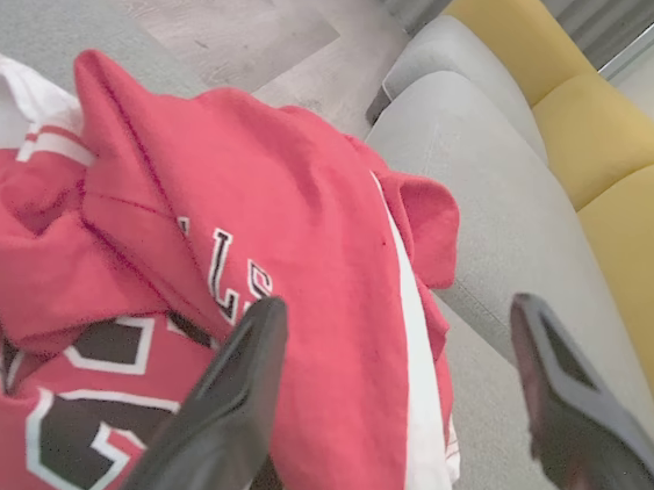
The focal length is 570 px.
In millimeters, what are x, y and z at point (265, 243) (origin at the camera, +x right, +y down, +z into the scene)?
(-17, 0, 166)

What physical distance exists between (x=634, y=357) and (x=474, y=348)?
2.172 feet

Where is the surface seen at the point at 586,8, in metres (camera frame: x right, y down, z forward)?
(1.500, -1.376, 3.172)

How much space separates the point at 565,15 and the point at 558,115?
1.321 m

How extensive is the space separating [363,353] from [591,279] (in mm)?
924

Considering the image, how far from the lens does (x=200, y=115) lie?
18.7 centimetres

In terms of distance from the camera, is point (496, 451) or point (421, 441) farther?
point (496, 451)

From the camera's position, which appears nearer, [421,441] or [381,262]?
[421,441]

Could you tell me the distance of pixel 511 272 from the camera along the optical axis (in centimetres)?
67.6

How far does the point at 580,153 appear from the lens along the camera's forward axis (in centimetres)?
181.3

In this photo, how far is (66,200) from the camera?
159 mm

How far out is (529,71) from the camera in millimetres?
2590

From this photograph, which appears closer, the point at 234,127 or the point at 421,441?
the point at 421,441

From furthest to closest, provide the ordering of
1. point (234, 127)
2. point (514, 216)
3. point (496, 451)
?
point (514, 216), point (496, 451), point (234, 127)

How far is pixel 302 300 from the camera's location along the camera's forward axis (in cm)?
16.3

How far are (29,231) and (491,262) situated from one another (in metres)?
0.579

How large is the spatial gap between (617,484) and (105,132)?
142mm

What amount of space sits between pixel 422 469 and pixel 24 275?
0.361 feet

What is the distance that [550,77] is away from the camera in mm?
2569

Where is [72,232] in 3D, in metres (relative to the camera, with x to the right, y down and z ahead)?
(-0.060, -0.003, 0.143)

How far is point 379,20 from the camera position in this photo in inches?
116.51

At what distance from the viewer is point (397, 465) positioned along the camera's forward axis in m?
0.151

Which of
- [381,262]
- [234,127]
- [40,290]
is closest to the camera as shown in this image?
[40,290]
